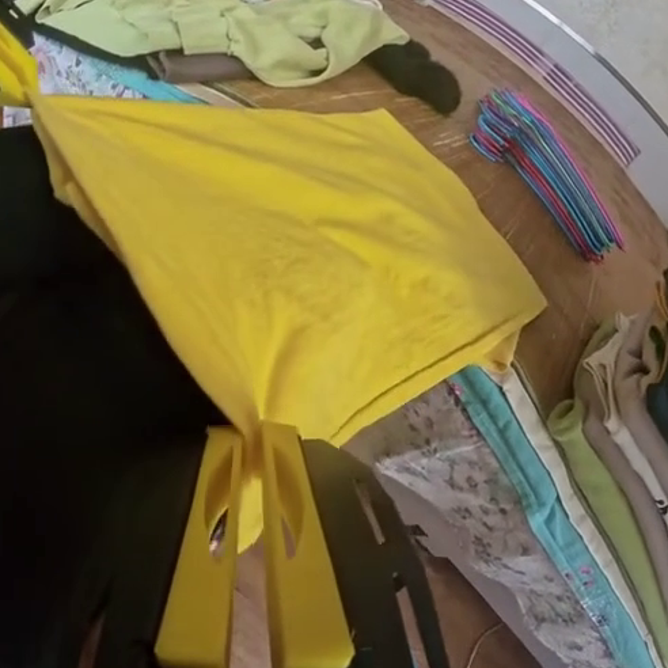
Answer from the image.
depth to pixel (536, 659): 0.981m
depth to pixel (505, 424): 0.516m
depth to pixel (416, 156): 0.623m
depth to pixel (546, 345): 0.597m
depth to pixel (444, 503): 0.709m
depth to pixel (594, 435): 0.479m
